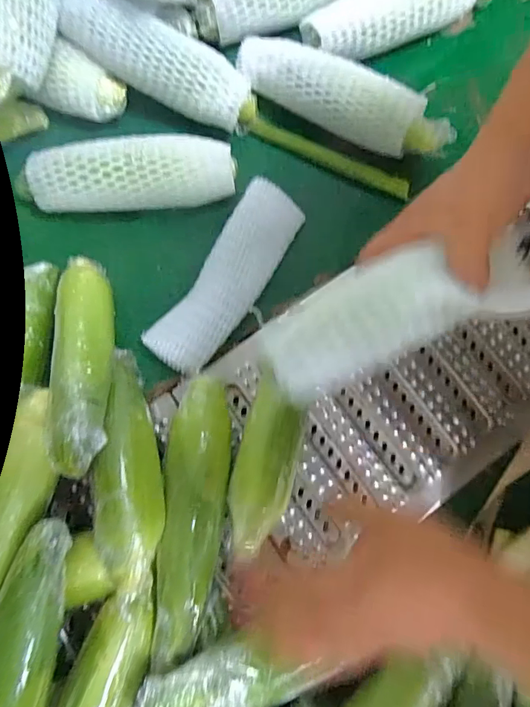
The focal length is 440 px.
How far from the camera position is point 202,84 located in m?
0.47

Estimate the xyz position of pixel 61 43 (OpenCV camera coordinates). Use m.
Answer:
(-0.216, -0.328, 0.467)

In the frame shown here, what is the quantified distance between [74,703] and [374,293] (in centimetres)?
37.9

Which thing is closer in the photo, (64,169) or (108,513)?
(108,513)

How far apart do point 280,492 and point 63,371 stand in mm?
218

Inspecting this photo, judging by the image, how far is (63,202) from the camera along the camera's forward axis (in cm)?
45.9

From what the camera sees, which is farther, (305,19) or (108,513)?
(305,19)

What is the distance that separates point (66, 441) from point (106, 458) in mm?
34

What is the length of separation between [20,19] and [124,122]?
5.22 inches

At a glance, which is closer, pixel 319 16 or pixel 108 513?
pixel 108 513

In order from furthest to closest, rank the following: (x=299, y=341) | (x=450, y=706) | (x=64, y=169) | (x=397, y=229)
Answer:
(x=64, y=169) > (x=450, y=706) > (x=397, y=229) > (x=299, y=341)

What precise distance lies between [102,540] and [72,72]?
18.74 inches

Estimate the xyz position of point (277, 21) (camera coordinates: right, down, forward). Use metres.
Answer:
(0.015, -0.393, 0.523)

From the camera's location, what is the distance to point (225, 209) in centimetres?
49.5

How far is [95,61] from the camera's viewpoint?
47.7cm

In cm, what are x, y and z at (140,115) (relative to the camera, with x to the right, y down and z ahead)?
(-14.5, -27.7, 51.4)

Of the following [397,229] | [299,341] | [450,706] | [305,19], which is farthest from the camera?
[305,19]

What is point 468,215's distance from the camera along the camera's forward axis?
307 millimetres

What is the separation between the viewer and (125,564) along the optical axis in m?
0.33

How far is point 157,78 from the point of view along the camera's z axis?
46.8 centimetres

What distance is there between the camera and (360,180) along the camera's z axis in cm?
51.4

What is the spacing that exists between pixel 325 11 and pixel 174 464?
0.51m

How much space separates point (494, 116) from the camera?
11.69 inches
